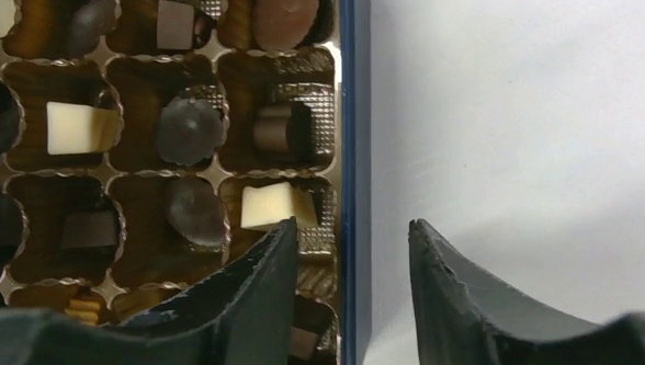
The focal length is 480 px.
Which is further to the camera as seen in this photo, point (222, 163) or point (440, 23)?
point (440, 23)

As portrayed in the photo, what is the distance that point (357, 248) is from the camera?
158 mm

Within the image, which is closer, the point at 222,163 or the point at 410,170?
the point at 222,163

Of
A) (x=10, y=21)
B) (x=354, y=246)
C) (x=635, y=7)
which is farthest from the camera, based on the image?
(x=10, y=21)

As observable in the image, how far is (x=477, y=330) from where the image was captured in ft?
0.211

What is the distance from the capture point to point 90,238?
0.206 meters

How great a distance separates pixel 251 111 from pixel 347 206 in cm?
6.2

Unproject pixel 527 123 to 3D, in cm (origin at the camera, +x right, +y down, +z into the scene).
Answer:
(8.5, -2.5, 19.1)

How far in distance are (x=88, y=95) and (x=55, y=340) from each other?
0.628 feet

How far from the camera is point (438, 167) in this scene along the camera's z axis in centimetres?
20.0

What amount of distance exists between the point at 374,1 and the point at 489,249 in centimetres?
11.7

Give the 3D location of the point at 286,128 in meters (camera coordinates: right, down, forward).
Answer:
(-0.013, -0.021, 0.186)

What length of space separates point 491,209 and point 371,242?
0.053 meters

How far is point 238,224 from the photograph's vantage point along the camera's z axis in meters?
0.182

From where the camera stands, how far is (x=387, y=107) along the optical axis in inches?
7.98

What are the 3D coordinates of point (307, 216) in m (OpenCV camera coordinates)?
(-0.006, 0.014, 0.194)

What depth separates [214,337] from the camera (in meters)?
0.064

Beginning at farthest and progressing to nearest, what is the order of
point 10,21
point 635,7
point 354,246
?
point 10,21, point 635,7, point 354,246

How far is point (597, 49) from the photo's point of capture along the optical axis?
18.3 cm

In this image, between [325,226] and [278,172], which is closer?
[278,172]

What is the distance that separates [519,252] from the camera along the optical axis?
7.65 inches

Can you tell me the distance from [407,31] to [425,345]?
0.451 feet
